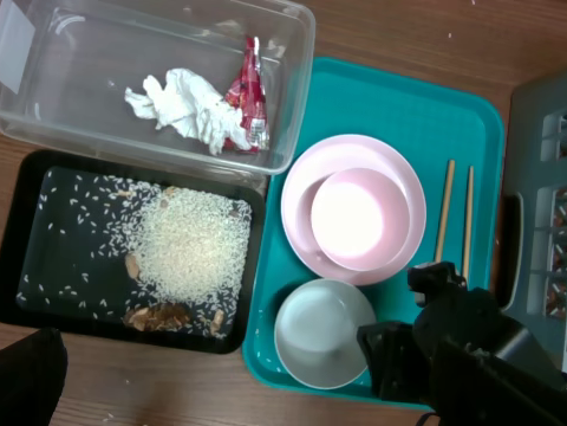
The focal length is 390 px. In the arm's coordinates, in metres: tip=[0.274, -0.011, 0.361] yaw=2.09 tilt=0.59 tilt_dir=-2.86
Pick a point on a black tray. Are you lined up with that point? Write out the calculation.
Black tray: at (43, 253)
Going straight down, the gripper lands at: (200, 277)
Gap right in the picture ≈ -0.178 m
Gap up in the picture ≈ 0.026 m
Picture right, in the arm's axes = (cos(yaw), sin(yaw)) = (cos(2.09), sin(2.09)) = (-0.496, 0.868)
Picture up, in the arm's axes = (-sin(yaw), cos(yaw)) = (-0.868, -0.496)
Move = gap right × picture right + gap up × picture up = -0.178 × (-0.496, 0.868) + 0.026 × (-0.868, -0.496) = (0.066, -0.167) m
Target = tip + move = (0.274, -0.011) + (0.066, -0.167) = (0.340, -0.178) m
Distance to move = √(0.066² + (-0.167)²) = 0.180 m
Lined up (within 0.02 m)? 0.180 ≥ 0.02, so no
